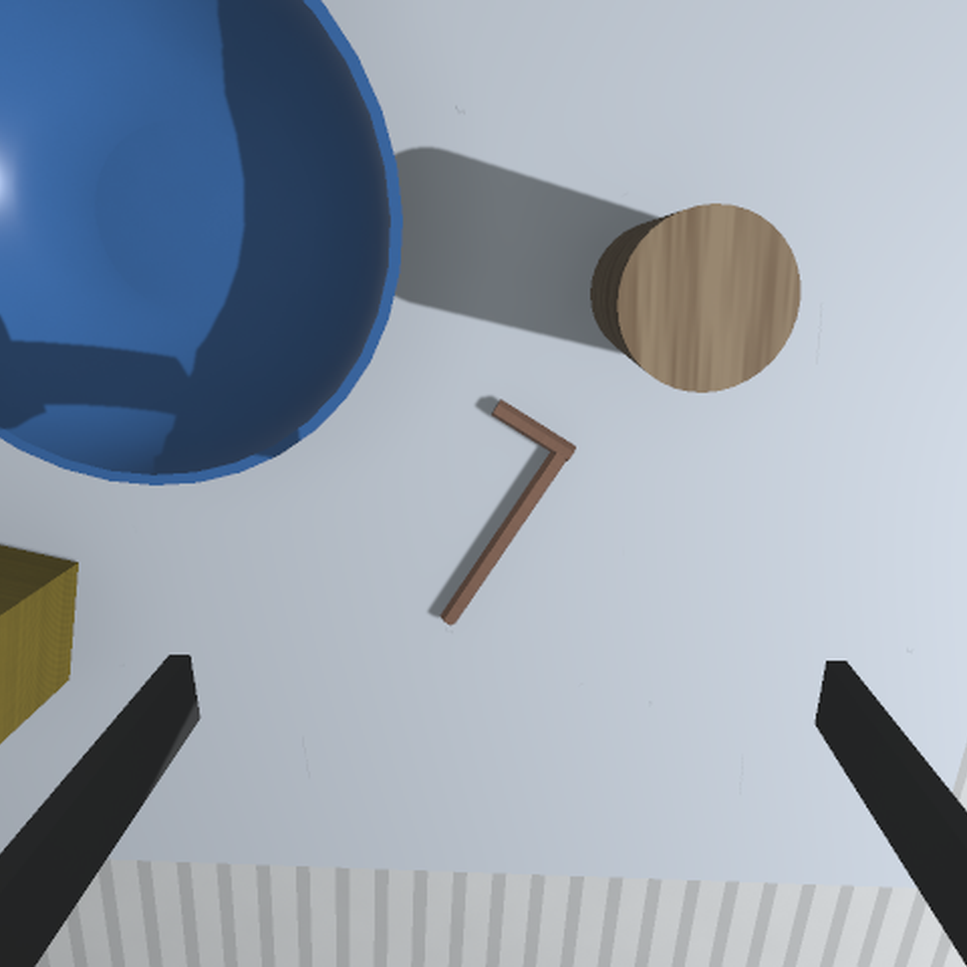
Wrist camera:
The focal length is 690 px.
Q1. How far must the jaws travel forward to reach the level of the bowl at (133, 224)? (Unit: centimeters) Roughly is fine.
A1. approx. 13 centimetres

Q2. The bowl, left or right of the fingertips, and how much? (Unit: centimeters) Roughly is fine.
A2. left 11 centimetres

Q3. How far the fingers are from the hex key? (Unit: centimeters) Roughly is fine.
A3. approx. 13 centimetres

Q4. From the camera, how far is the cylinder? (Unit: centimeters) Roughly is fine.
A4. approx. 16 centimetres

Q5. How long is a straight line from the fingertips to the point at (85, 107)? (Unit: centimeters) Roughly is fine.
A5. approx. 21 centimetres

